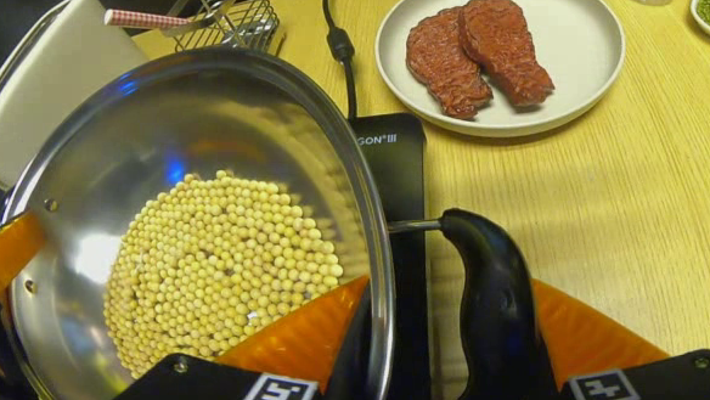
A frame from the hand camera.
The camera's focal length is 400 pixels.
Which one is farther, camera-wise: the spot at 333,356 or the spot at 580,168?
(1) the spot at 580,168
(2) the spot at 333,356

1

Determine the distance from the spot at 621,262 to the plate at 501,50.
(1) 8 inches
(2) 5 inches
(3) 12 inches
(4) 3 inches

1

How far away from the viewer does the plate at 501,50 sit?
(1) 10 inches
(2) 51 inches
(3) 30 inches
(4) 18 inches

1

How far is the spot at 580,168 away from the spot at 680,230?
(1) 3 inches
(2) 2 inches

1

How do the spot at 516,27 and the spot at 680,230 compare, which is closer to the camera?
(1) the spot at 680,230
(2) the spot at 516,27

1

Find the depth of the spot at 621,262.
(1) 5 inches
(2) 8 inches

2

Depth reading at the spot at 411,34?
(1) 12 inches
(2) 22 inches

1

